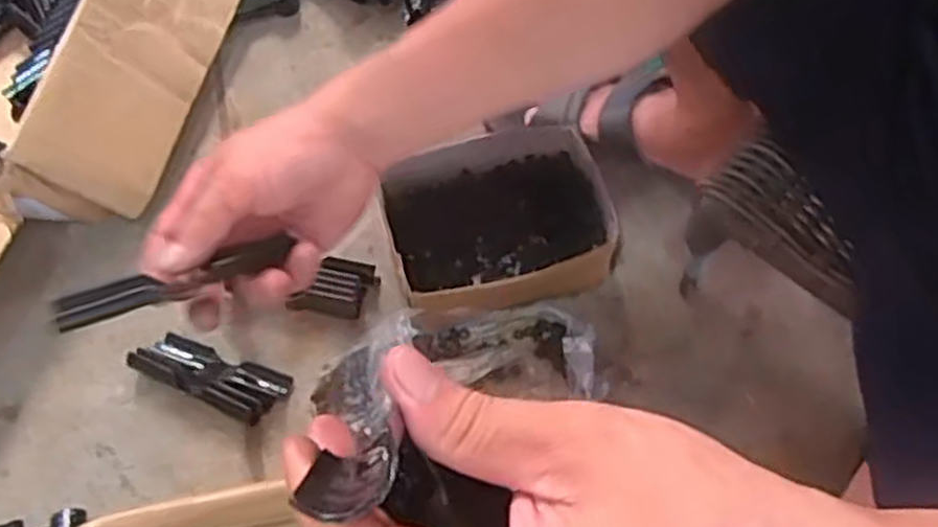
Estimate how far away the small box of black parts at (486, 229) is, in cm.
73.9
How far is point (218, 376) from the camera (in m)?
0.71
